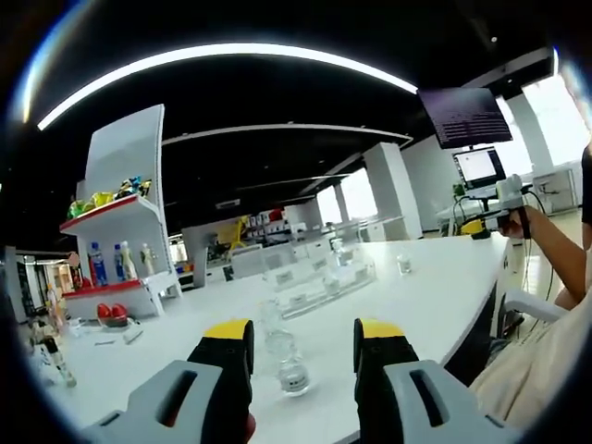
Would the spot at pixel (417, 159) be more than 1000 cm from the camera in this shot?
Nope.

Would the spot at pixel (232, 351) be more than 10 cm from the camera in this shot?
Nope.

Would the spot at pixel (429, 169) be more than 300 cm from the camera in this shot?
Yep.

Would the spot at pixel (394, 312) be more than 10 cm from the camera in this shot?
Yep.

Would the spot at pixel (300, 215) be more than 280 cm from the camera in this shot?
Yep.

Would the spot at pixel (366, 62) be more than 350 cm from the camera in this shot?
Nope.

